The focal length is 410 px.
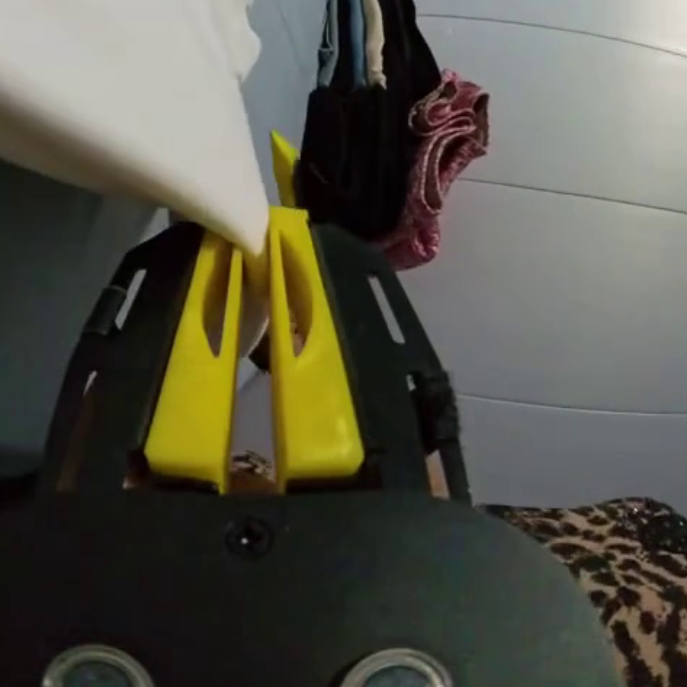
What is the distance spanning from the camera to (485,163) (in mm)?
1000

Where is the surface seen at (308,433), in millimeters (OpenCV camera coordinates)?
(-6, 16, 73)

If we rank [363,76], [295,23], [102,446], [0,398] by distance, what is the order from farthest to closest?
1. [363,76]
2. [295,23]
3. [0,398]
4. [102,446]

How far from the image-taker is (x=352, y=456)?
72mm

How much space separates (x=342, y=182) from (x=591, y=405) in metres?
0.864

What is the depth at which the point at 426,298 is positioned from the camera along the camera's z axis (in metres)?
1.046

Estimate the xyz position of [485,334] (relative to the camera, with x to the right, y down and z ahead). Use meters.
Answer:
(0.357, -0.009, 1.032)

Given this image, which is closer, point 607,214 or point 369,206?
point 369,206

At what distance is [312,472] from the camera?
71 mm

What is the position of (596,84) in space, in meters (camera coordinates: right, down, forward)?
(0.776, -0.652, 0.924)

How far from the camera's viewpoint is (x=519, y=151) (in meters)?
0.982

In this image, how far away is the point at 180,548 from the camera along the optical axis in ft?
0.169

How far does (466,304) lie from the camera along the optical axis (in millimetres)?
1034

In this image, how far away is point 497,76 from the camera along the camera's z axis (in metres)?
0.970

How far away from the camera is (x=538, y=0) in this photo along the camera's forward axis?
919 mm

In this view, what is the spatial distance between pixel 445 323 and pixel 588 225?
18.05 inches

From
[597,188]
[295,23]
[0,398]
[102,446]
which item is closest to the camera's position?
[102,446]

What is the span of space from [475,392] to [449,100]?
2.249 ft

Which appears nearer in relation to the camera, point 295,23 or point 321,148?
point 295,23

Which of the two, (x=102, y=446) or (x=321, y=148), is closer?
(x=102, y=446)

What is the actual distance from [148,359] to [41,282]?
7.13 inches

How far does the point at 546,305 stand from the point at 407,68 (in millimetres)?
665
